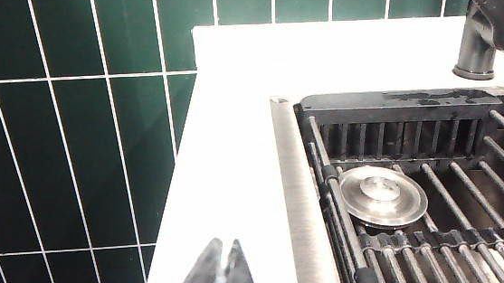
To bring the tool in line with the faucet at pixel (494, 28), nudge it right.
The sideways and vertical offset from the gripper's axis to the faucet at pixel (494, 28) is 243 mm right and 73 mm down.
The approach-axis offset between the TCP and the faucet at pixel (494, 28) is 342 mm.
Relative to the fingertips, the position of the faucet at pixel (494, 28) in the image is higher.
